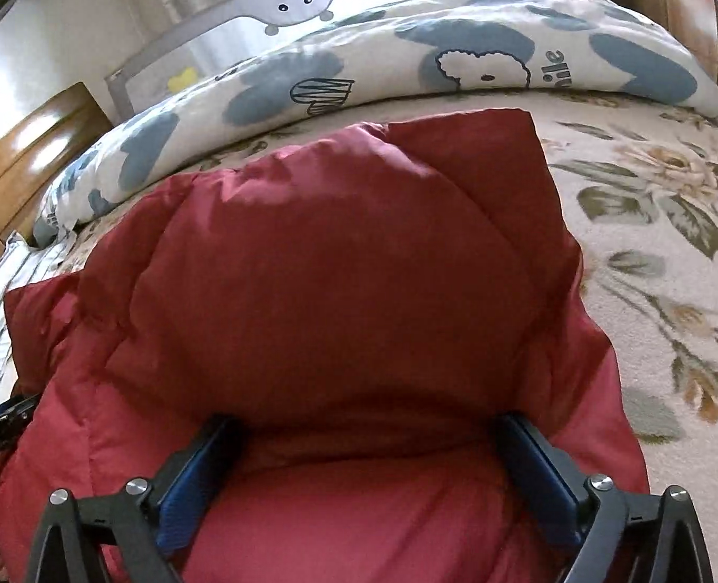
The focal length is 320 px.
(1) Along the viewing direction, how far away is pixel [395, 269]?
Solution: 10.1 centimetres
(2) Going by depth from the camera, is pixel [264, 329] the nearer one relative to pixel [173, 136]?
Solution: yes
(3) Say whether pixel [543, 451] sits closer to the lens than pixel [475, 436] does.
Solution: yes
(4) distance camera pixel [604, 303]
Solution: 15.8 centimetres
(5) the depth at pixel [424, 257]?
Solution: 10.1 centimetres
